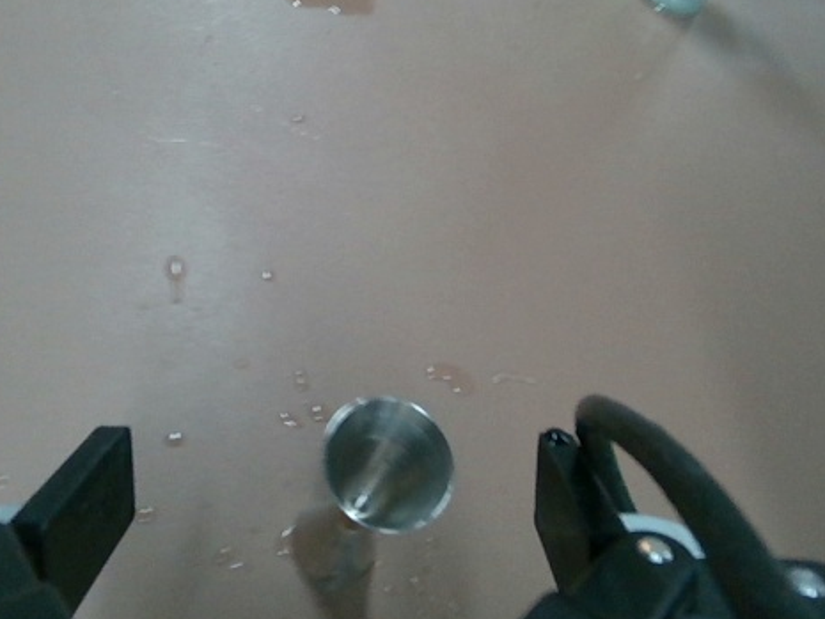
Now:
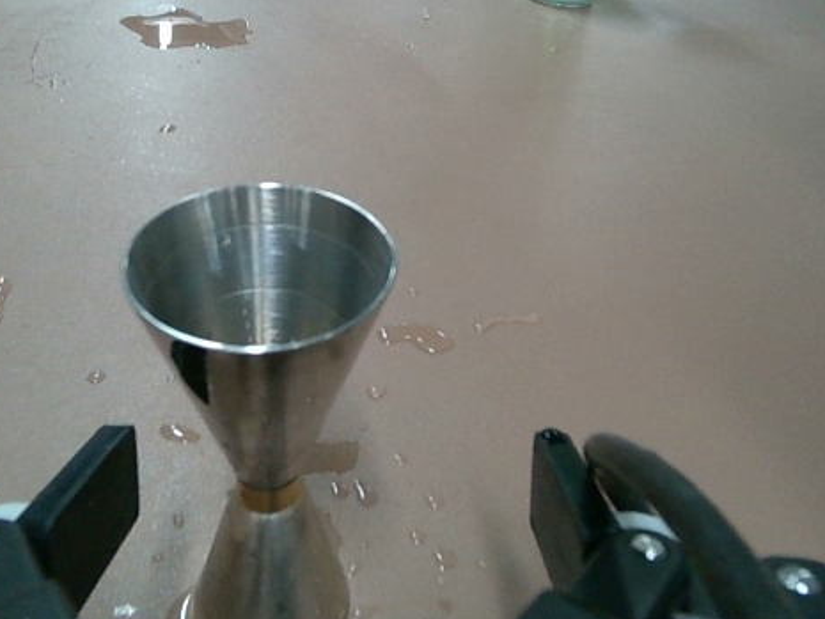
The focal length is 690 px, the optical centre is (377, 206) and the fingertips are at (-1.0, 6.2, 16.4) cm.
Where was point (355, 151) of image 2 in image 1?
[443, 175]
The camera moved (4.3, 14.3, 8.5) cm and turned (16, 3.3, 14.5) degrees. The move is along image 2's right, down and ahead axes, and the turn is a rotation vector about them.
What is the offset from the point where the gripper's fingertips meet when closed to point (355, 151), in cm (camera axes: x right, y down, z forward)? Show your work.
Match in image 1: (443, 175)
Lens distortion: small
With the camera's turn undone = (443, 175) rotated by (-16, -3.3, -14.5) degrees = (419, 357)
Parallax in y = 357 - 151 = 206 px
Pixels from centre = 357 - 206 = 151 px
Depth = (focal length * move down - pixels from centre * move ahead) / parallax = (690 * 14.3 - 151 * 8.5) / 206 = (9867 - 1283.5) / 206 = 8583.5 / 206 = 41.7 cm
Right of the camera = (x - centre x) * depth / focal length = (355 - 377) * 41.7 / 690 = -1.3 cm
Down from the camera = (y - centre y) * depth / focal length = (151 - 206) * 41.7 / 690 = -3.3 cm
Offset = (right, down, depth) - fingertips = (-1.3, -3.3, 41.7) - (-1.0, 6.2, 16.4) = (-0.3, -9.5, 25.3) cm
Between the fingers? no
